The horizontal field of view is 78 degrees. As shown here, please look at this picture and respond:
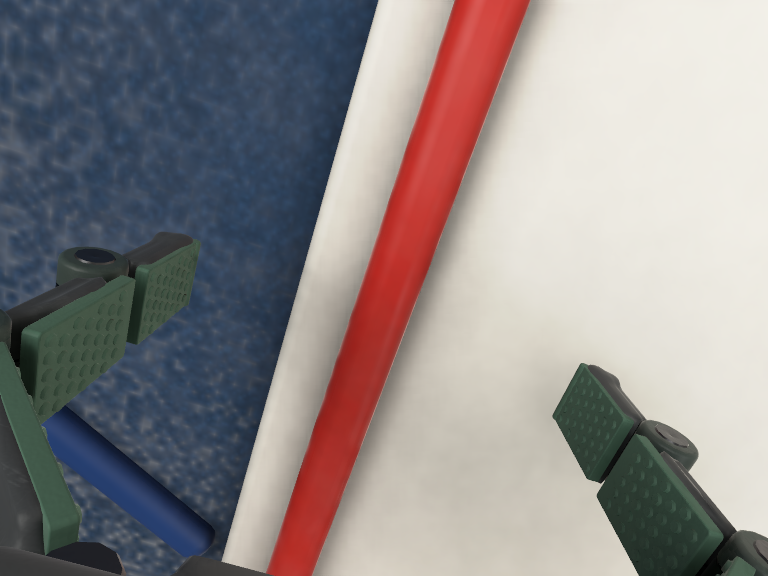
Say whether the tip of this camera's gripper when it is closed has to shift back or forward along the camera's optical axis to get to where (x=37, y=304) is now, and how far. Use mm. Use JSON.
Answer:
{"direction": "back", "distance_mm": 70}

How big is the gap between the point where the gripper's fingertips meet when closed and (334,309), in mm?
58

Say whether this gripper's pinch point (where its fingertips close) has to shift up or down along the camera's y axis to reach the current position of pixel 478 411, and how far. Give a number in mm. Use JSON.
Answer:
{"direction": "down", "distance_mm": 46}

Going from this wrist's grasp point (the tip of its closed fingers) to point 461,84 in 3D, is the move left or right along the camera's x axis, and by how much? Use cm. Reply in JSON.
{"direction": "right", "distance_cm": 2.6}

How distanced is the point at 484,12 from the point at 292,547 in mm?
255

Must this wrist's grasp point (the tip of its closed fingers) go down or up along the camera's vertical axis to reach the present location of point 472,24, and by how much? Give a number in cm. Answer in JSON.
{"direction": "up", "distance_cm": 10.4}

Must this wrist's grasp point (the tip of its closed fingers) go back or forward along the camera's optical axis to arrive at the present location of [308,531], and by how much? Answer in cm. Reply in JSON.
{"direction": "forward", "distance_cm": 7.1}

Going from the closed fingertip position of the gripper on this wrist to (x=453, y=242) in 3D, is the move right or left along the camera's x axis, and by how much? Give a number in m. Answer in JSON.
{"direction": "right", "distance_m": 0.030}

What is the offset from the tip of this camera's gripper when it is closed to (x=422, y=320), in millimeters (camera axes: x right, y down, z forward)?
(17, -1, 52)

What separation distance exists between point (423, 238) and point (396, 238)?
11 millimetres

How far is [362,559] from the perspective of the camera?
276 millimetres

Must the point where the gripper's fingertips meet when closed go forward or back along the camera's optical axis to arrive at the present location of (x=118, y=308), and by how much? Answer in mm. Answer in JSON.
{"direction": "back", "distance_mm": 52}

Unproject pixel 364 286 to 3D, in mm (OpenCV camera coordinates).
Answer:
(-8, -1, 199)

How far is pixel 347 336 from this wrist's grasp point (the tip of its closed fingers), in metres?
0.04

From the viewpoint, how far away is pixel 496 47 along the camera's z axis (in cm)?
16.2

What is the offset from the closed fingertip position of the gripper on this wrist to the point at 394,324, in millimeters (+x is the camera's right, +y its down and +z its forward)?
(4, -1, 30)

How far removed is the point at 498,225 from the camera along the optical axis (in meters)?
0.20

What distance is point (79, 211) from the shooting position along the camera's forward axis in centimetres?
23.8

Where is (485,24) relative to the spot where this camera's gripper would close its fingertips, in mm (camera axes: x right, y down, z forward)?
(33, -104, -10)
